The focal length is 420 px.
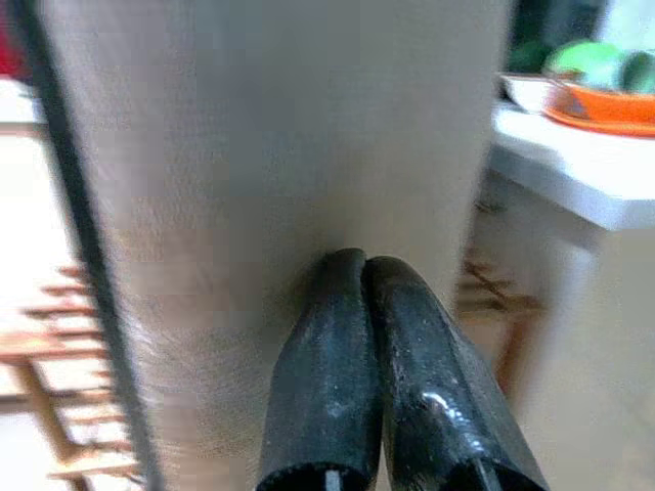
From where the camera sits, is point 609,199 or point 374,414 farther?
point 609,199

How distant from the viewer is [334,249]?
0.298 ft

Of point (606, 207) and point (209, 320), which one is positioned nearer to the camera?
point (209, 320)

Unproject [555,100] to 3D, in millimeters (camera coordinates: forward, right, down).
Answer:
(799, 449, -271)

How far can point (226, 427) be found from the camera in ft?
0.291

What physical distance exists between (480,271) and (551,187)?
148 millimetres

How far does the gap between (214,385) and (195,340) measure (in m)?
0.011

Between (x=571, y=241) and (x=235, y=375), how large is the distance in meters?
0.446

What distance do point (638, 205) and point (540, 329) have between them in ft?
0.594

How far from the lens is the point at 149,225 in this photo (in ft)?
0.234

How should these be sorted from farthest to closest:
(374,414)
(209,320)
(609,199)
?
(609,199) > (209,320) > (374,414)

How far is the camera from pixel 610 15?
0.998m

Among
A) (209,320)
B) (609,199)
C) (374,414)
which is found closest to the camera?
(374,414)

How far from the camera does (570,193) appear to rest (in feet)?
1.371

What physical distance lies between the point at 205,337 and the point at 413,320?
42mm

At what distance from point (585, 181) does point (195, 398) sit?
438mm

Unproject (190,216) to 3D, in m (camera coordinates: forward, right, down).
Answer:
(0.071, -0.023, -0.004)

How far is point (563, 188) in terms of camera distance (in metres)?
0.427

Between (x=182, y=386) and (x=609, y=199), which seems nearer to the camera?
(x=182, y=386)

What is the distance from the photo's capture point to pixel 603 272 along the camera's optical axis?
1.361 ft

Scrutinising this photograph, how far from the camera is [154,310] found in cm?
7.8

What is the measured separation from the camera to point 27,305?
47.1 centimetres

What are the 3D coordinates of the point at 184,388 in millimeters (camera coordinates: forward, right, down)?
(85, -29, 31)
